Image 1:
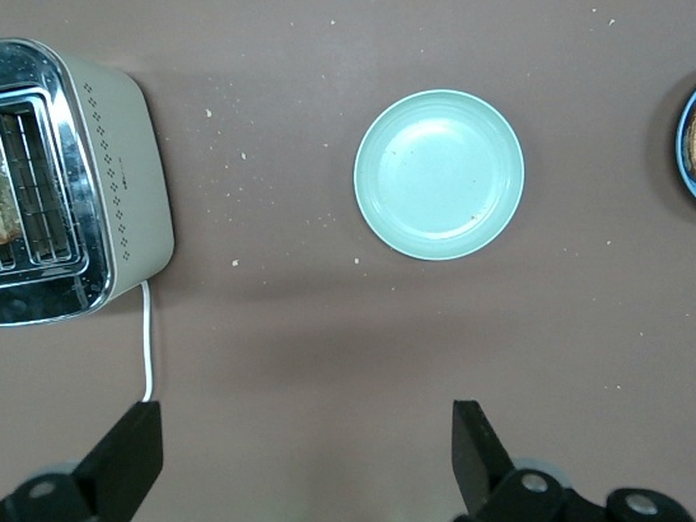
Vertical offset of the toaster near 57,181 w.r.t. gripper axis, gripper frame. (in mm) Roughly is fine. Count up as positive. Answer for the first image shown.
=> 77
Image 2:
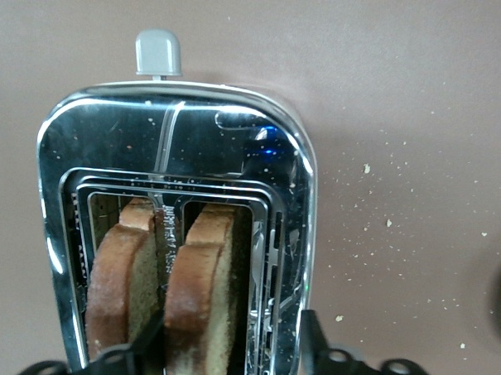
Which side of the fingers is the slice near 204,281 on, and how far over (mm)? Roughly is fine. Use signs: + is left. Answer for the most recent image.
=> 11
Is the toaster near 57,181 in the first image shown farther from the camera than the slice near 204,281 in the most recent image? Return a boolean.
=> true
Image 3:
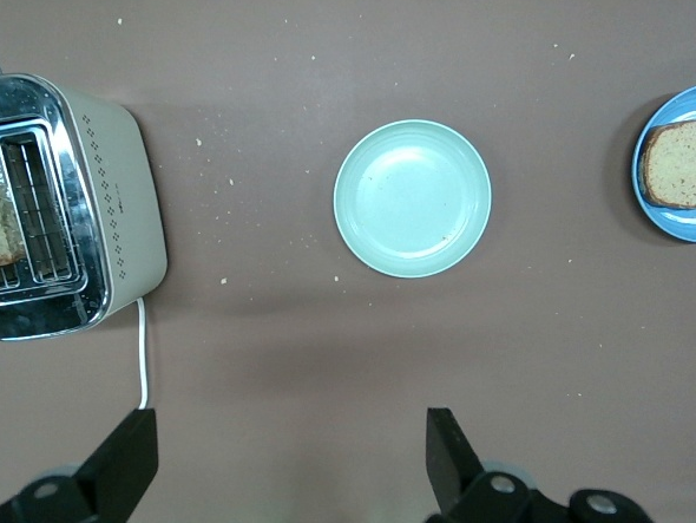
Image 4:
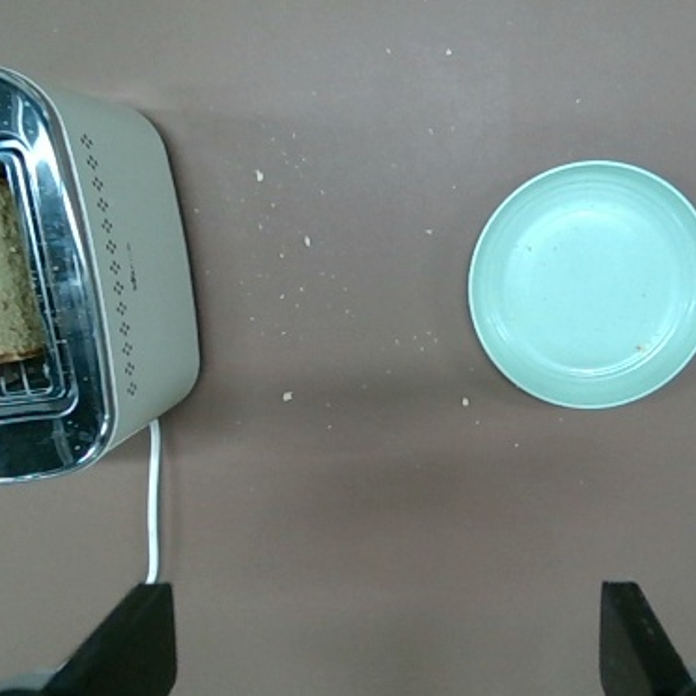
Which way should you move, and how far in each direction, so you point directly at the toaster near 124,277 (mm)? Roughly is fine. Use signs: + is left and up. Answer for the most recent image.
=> 191, 66
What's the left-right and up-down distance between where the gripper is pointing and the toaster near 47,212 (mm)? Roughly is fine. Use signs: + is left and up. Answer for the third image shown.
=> 256, 70
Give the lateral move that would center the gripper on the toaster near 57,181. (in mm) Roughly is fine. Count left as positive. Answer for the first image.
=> 231
